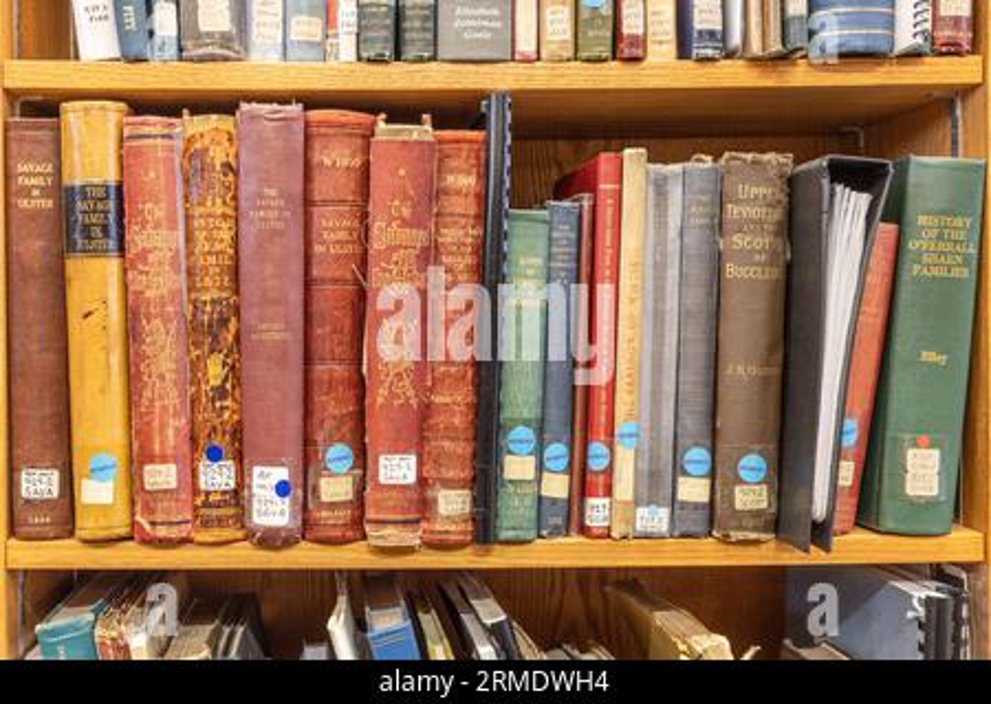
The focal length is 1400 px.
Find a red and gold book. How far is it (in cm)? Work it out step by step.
Position in the image: (335, 322)
Edge pixels: (335, 542), (340, 111)
Apparent size = sqrt((340 - 335)**2 + (542 - 111)**2) = 431 px
True size ~ 30.9 cm
Distance = focal length * true size / apparent size = 1400 * 30.9 / 431 = 100.4 cm
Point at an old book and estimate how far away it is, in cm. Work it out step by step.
Position in the image: (269, 320)
Edge pixels: (269, 108), (274, 544)
Apparent size = sqrt((274 - 269)**2 + (544 - 108)**2) = 436 px
True size ~ 30.8 cm
Distance = focal length * true size / apparent size = 1400 * 30.8 / 436 = 98.9 cm
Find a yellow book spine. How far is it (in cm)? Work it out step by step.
Position in the image: (97, 317)
Edge pixels: (89, 102), (102, 537)
Apparent size = sqrt((102 - 89)**2 + (537 - 102)**2) = 435 px
True size ~ 30.9 cm
Distance = focal length * true size / apparent size = 1400 * 30.9 / 435 = 99.4 cm
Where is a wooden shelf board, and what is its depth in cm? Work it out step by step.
Position in the image: (489, 555)
Edge pixels: (7, 562), (978, 548)
Apparent size = sqrt((978 - 7)**2 + (562 - 548)**2) = 971 px
True size ~ 70.3 cm
Distance = focal length * true size / apparent size = 1400 * 70.3 / 971 = 101.4 cm
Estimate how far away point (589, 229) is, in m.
1.01
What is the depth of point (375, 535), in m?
0.99
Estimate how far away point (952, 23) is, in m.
1.01
